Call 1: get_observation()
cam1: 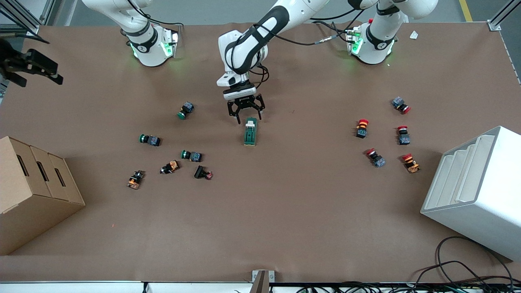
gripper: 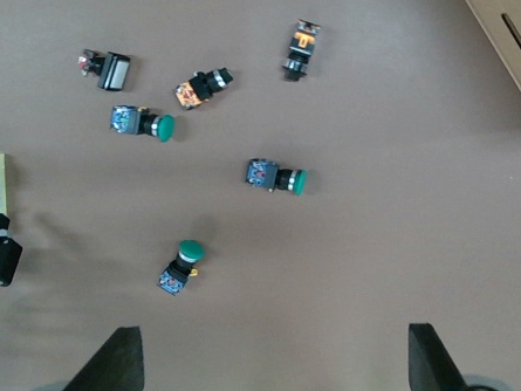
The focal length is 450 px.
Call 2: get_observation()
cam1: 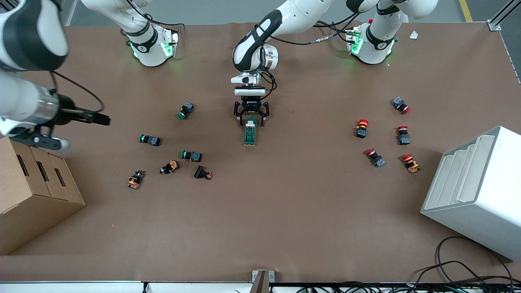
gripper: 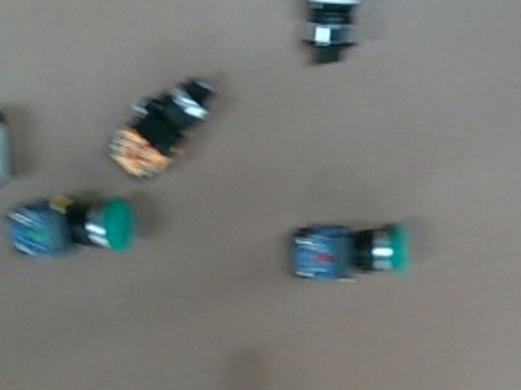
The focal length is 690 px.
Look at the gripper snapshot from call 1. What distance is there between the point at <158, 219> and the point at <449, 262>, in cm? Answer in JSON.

{"estimate_cm": 43.0}

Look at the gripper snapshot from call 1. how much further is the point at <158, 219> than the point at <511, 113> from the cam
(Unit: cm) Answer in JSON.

{"estimate_cm": 10.9}

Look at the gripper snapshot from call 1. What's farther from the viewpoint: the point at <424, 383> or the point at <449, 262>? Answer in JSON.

{"estimate": "point at <449, 262>"}

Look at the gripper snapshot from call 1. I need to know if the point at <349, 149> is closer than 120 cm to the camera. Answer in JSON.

{"estimate": true}

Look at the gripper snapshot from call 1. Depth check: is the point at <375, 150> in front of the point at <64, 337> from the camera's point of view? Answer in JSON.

{"estimate": true}

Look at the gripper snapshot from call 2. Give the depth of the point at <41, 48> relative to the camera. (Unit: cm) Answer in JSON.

{"estimate_cm": 48.3}

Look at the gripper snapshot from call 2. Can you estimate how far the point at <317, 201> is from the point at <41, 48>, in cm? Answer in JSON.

{"estimate_cm": 21.3}

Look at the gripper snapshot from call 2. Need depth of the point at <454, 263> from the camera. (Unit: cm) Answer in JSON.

{"estimate_cm": 50.9}

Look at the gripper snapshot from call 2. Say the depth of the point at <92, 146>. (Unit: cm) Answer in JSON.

{"estimate_cm": 50.0}

